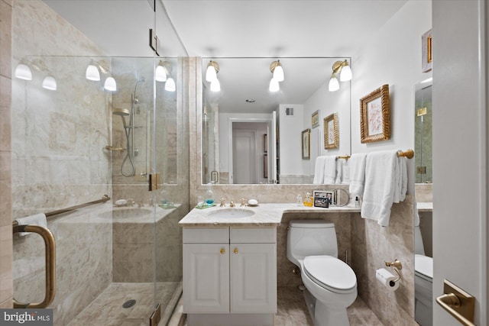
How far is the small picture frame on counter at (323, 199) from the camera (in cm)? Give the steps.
Opposite edges: (313, 195), (333, 195)
Physical size ≈ 19.0 cm
Size in the image = 333 - 313 = 20 px
Focal length ≈ 200 px
Depth = focal length · physical size / size in the image = 200 · 19.0 / 20 = 190.0 cm
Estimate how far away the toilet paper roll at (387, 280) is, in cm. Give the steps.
Opposite edges: (375, 271), (399, 285)
Physical size ≈ 18.5 cm
Size in the image = √((399 - 375)² + (285 - 271)²) = 28 px
Depth = focal length · physical size / size in the image = 200 · 18.5 / 28 = 132.1 cm
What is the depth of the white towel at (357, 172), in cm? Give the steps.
Opposite edges: (357, 153), (354, 197)
Physical size ≈ 37.2 cm
Size in the image = √((357 - 354)² + (197 - 153)²) = 44 px
Depth = focal length · physical size / size in the image = 200 · 37.2 / 44 = 169.1 cm
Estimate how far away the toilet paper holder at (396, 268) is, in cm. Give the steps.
Opposite edges: (384, 261), (401, 277)
Physical size ≈ 16.5 cm
Size in the image = √((401 - 384)² + (277 - 261)²) = 23 px
Depth = focal length · physical size / size in the image = 200 · 16.5 / 23 = 143.5 cm
